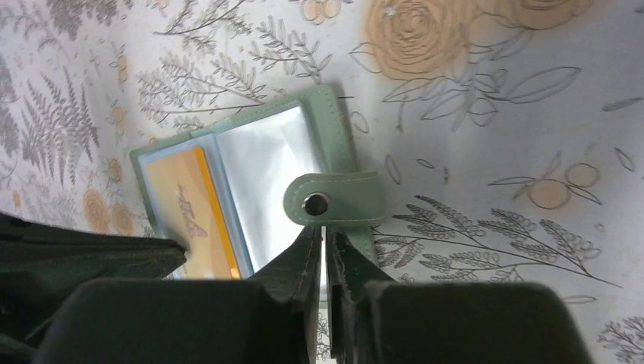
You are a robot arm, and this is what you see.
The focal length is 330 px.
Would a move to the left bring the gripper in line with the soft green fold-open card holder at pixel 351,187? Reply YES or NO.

NO

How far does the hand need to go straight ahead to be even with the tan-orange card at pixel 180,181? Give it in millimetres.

43 millimeters

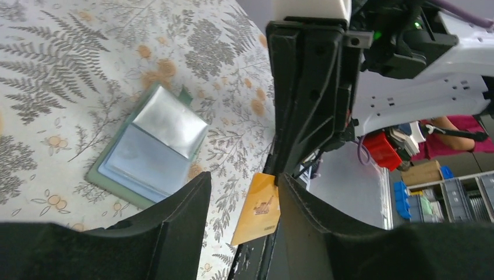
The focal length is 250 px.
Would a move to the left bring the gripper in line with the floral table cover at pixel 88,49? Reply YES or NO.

YES

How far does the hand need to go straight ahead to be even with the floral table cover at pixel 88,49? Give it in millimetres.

209 millimeters

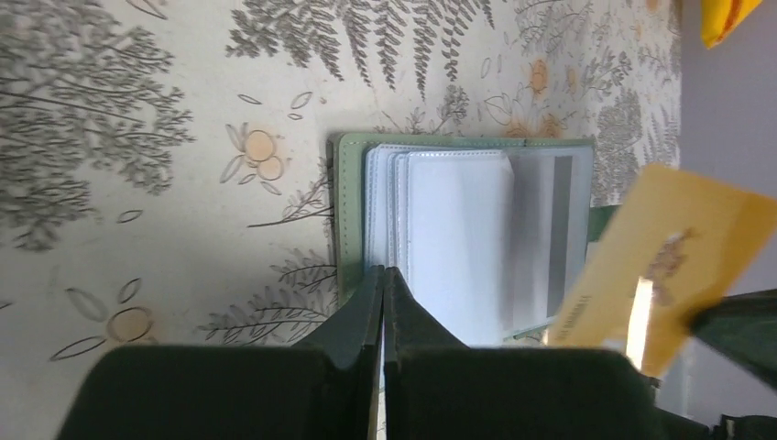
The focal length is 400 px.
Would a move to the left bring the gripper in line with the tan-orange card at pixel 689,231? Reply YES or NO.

NO

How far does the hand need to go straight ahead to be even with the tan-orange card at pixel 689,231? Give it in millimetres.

7 millimeters

